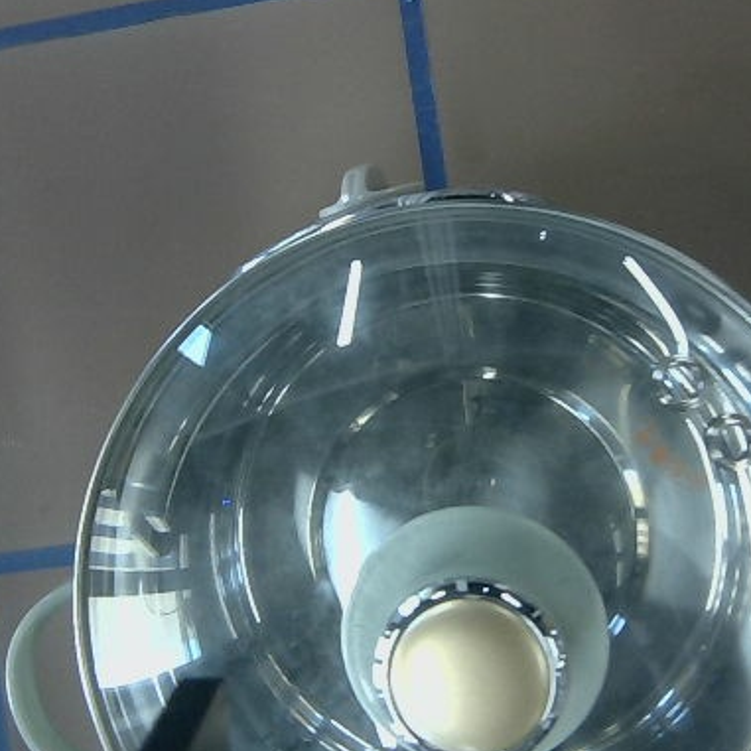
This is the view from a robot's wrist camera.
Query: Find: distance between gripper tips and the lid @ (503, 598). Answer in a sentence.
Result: The gap from the gripper tips to the lid is around 54 millimetres.
